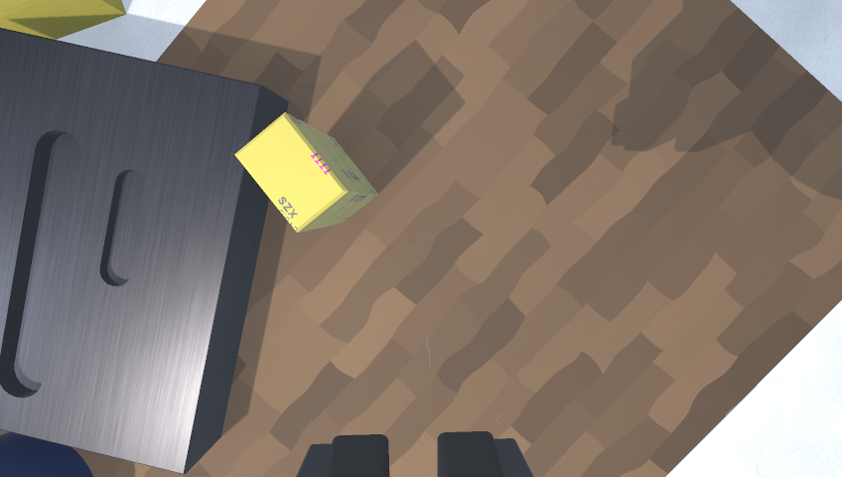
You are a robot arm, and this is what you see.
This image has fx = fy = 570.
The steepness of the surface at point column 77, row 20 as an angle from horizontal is 90°.
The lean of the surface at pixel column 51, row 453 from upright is 5°.
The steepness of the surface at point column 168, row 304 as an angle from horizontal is 0°.
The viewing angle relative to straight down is 5°.
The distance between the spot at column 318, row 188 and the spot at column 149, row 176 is 7 cm.
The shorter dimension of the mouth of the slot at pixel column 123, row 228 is 1 cm.
